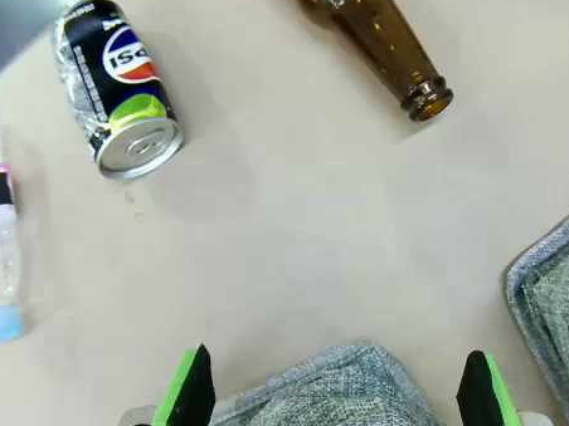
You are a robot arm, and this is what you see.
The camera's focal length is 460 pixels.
Range to the point at 314,409?
A: 10 centimetres B: 23 centimetres C: 16 centimetres D: 7 centimetres
Answer: C: 16 centimetres
Which of these two is further from the camera: the point at 64,214, the point at 507,39?
A: the point at 507,39 B: the point at 64,214
Answer: B: the point at 64,214
Less than 60 centimetres between the lens and the point at 336,87?
A: Yes B: No
Answer: A: Yes
